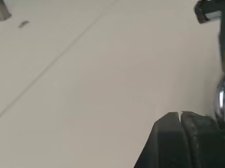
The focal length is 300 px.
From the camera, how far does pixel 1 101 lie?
0.342 metres

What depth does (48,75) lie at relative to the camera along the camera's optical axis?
1.207 ft

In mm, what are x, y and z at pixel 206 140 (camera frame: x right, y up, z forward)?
(23, -14, 71)

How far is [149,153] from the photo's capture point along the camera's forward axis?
0.230 ft

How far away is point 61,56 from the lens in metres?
0.403

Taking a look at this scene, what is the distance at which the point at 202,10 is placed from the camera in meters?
0.162

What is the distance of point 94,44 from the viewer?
41.2cm

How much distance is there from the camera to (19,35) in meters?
0.505

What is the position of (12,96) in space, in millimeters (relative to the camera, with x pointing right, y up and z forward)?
(-109, -14, 347)

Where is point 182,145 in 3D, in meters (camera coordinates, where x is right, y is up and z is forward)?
(0.017, -0.015, 0.071)

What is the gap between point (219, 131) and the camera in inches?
2.96

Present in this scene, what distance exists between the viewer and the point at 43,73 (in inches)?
14.89
